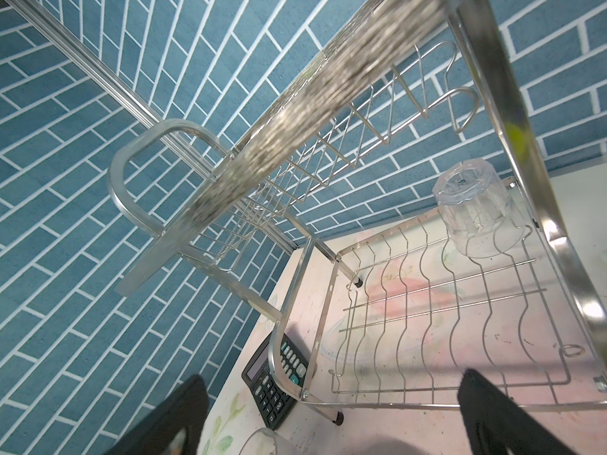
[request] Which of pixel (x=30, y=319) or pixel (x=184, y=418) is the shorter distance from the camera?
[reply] Pixel (x=184, y=418)
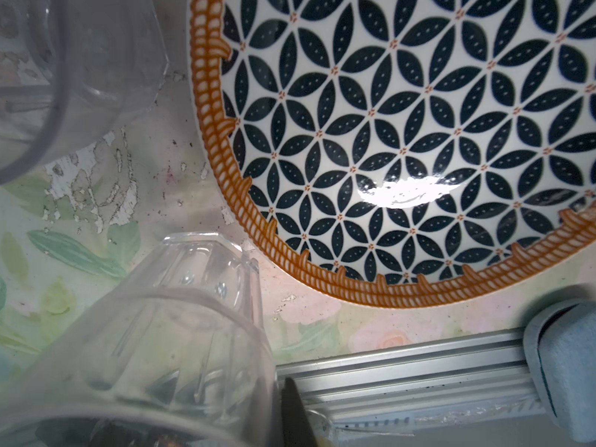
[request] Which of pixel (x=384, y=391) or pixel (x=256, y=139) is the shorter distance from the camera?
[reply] Pixel (x=256, y=139)
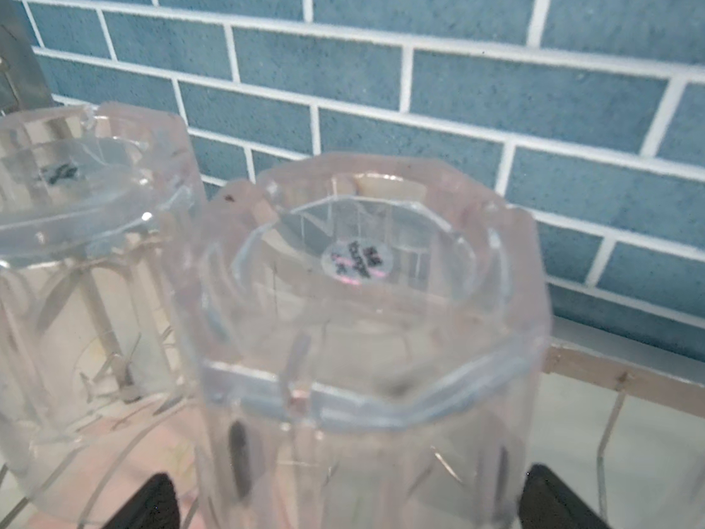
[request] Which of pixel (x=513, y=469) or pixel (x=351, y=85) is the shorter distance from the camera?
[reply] Pixel (x=513, y=469)
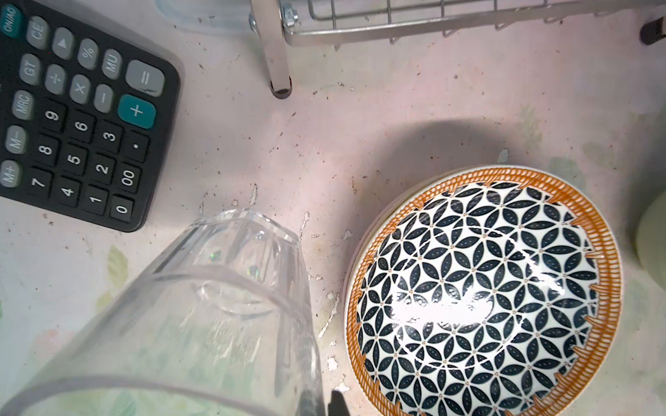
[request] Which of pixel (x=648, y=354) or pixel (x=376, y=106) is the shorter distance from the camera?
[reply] Pixel (x=376, y=106)
